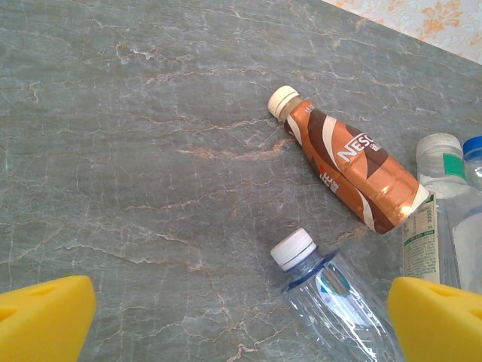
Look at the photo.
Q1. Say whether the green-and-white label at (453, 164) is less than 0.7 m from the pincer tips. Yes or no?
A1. yes

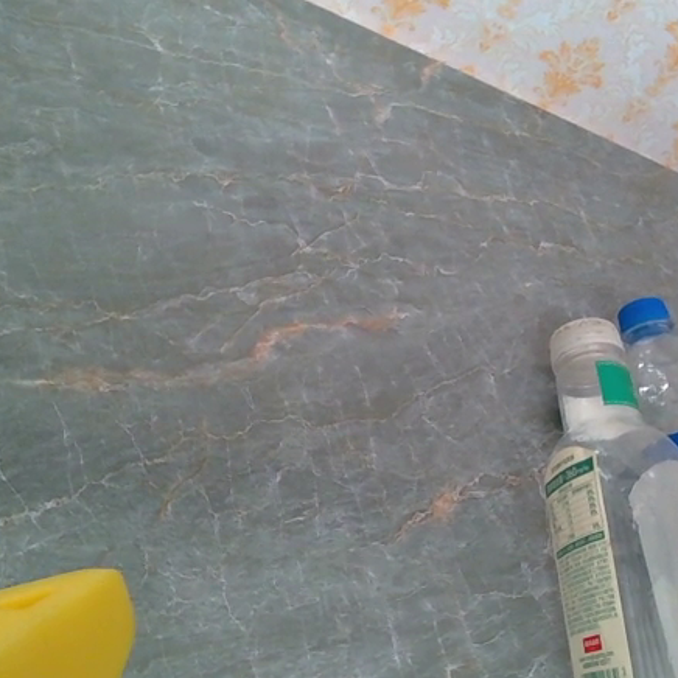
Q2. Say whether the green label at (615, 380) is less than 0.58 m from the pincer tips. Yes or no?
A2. yes

